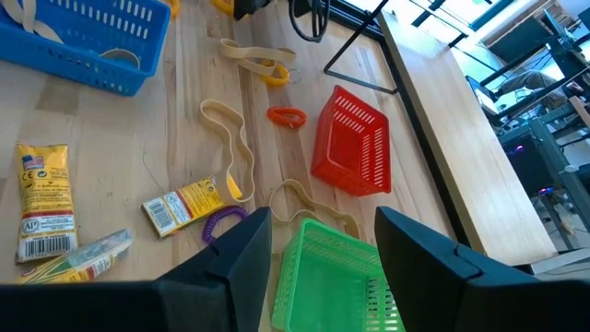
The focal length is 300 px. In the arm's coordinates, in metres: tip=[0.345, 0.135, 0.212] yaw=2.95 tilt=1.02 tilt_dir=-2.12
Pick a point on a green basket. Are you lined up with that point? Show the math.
Green basket: pixel (333, 267)
Going straight down, the gripper lands at: (191, 299)
Gap right in the picture: about 0.165 m
Gap up in the picture: about 0.050 m
Picture right, in the arm's axes = (cos(yaw), sin(yaw)) = (cos(2.95), sin(2.95)) = (-0.982, 0.190)
Picture up, in the arm's axes = (-sin(yaw), cos(yaw)) = (-0.190, -0.982)
Move = gap right * picture right + gap up * picture up = 0.165 * (-0.982, 0.190) + 0.050 * (-0.190, -0.982) = (-0.172, -0.018) m
Target = tip + move = (0.345, 0.135) + (-0.172, -0.018) = (0.173, 0.117) m
Distance to move = sqrt((-0.172)^2 + (-0.018)^2) = 0.173 m
Lined up (within 0.02 m)? 0.173 >= 0.02, so no
